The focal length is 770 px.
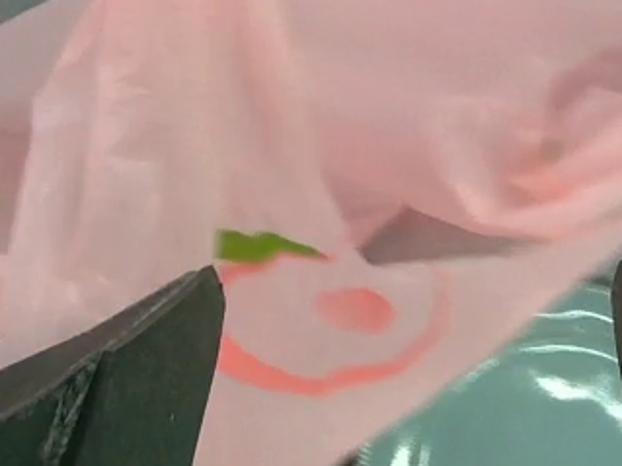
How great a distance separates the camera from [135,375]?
0.110 metres

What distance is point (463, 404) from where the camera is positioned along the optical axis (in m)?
0.395

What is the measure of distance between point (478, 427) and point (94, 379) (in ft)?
1.067

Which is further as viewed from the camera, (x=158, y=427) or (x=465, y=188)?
(x=465, y=188)

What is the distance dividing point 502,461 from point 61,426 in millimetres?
338

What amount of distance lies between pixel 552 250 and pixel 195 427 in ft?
0.393

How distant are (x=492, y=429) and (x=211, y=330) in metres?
0.284

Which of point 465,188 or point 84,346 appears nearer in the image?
point 84,346

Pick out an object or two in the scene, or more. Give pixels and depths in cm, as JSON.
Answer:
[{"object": "bag", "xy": [377, 110], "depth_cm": 22.6}]

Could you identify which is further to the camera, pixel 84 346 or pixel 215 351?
pixel 215 351

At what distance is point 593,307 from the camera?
402 millimetres

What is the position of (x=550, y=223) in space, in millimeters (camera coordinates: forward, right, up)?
(204, 66, 3)

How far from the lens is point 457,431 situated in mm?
393

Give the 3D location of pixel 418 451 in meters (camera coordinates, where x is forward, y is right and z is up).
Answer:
(0.391, 0.055, -0.111)

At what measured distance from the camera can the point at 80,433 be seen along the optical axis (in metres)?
0.094

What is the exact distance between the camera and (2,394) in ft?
0.302

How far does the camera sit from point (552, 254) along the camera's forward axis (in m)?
0.214

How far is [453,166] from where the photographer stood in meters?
0.216
